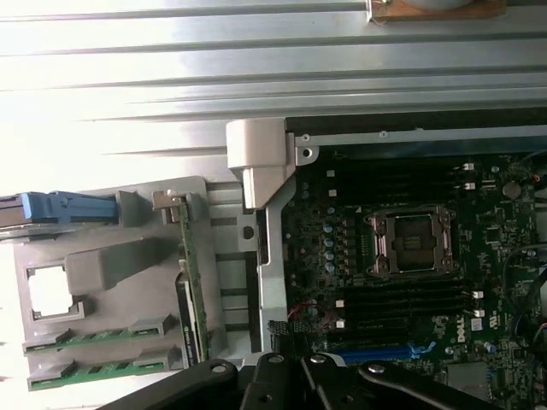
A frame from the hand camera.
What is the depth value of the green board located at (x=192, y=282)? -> 0.30 meters
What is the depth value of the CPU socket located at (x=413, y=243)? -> 0.36 meters
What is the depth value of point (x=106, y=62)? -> 0.38 meters
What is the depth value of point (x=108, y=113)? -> 0.38 meters
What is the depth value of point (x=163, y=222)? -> 0.37 meters
